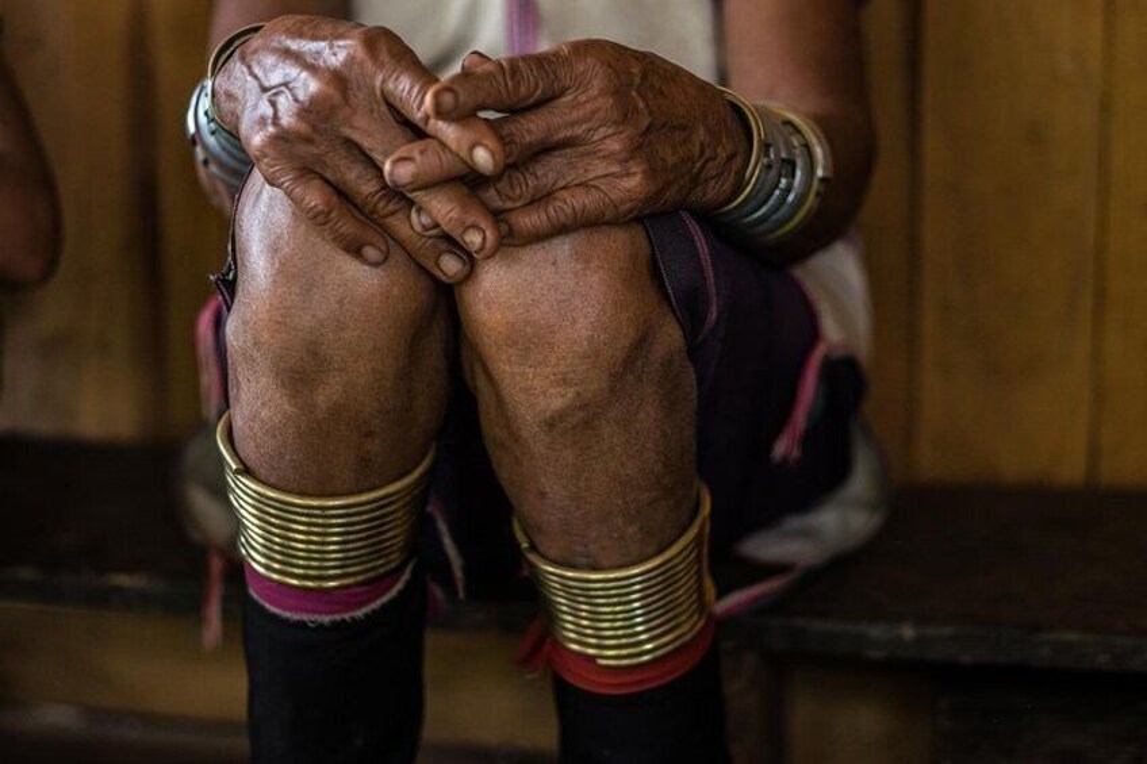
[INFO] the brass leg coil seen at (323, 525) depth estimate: 4.3 ft.
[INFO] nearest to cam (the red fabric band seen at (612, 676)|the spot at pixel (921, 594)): The red fabric band seen at (612, 676).
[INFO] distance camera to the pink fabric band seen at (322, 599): 4.3 ft.
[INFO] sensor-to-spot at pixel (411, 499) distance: 4.4 ft.
